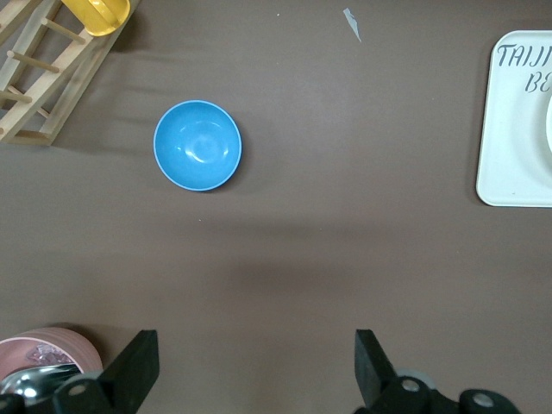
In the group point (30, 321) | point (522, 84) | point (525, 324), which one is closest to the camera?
point (522, 84)

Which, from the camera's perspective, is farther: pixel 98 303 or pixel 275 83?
pixel 98 303

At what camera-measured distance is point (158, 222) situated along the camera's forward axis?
1.899ft

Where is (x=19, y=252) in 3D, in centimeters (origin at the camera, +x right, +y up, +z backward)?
(-47.1, -7.5, -60.1)

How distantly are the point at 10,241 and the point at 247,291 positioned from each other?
0.437 metres

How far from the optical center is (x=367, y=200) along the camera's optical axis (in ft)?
1.822

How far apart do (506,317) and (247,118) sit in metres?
0.562

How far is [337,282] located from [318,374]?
0.596ft

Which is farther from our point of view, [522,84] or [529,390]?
[529,390]

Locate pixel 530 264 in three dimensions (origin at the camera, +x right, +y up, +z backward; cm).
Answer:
(42.5, -9.0, -55.9)

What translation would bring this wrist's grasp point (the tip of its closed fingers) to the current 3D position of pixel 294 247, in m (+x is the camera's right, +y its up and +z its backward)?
(0.037, 0.000, -0.410)

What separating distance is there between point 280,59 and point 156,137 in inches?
9.02

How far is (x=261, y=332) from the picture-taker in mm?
603

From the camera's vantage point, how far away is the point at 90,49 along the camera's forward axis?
49.6 cm

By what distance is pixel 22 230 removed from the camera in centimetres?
59.4

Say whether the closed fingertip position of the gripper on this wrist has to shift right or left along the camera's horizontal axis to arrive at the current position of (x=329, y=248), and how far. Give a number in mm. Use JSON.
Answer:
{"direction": "right", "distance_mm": 96}

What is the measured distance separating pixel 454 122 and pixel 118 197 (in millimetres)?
571

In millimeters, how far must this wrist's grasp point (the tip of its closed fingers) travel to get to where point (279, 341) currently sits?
472

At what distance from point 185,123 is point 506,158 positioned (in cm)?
51.6

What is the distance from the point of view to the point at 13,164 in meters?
0.575

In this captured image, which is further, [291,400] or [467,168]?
[291,400]

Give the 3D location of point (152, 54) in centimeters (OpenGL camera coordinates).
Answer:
(-20.4, 25.2, -53.5)

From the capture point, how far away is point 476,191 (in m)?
0.544

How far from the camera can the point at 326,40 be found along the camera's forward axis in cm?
51.9

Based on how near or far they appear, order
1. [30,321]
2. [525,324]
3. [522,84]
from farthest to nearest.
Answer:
1. [30,321]
2. [525,324]
3. [522,84]

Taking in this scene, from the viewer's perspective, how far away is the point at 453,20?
50.6cm

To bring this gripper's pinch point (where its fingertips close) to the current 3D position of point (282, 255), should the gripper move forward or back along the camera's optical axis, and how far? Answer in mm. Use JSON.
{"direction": "forward", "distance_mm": 413}
